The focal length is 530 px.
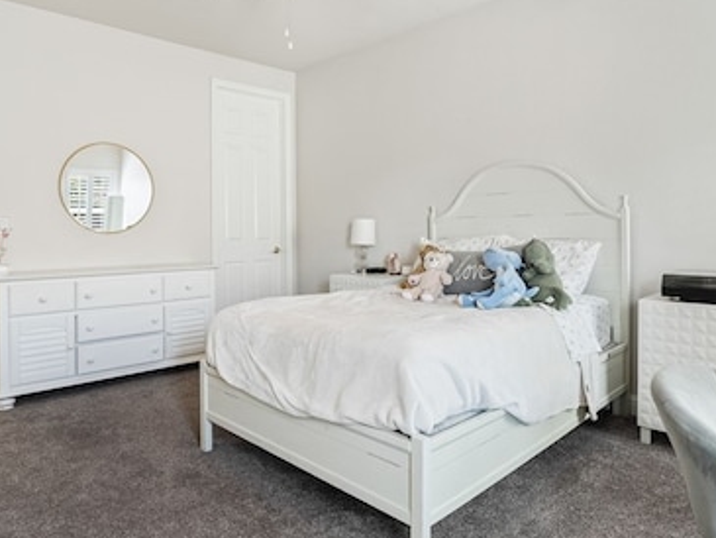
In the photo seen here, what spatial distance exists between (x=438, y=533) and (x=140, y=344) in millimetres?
2761

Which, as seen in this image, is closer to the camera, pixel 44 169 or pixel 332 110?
pixel 44 169

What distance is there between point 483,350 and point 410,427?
0.47 meters

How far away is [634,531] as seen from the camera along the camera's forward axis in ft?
6.58

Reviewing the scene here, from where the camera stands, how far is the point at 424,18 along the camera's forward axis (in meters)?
3.94

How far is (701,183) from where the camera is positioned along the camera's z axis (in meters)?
2.86

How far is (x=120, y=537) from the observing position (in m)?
2.00

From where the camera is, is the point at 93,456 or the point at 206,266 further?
the point at 206,266

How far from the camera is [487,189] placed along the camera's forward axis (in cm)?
376

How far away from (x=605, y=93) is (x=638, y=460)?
209 centimetres

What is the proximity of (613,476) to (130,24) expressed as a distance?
4395 mm

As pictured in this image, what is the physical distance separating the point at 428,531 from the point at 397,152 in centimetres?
322

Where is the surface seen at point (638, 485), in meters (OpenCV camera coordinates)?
(1.23, 0.94, 2.35)

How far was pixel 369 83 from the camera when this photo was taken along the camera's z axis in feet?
15.0

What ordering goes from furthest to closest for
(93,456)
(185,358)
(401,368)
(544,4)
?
(185,358)
(544,4)
(93,456)
(401,368)

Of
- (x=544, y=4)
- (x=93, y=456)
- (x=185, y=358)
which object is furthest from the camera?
(x=185, y=358)

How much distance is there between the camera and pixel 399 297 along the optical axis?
3.12 meters

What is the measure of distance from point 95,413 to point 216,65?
10.2 feet

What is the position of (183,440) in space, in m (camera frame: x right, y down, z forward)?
(-0.94, 0.92, 2.90)

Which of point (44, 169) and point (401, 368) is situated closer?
point (401, 368)

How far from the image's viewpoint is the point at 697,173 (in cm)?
287

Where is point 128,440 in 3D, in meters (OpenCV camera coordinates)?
(-1.24, 0.92, 2.90)

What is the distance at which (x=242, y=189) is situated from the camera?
5.02 meters
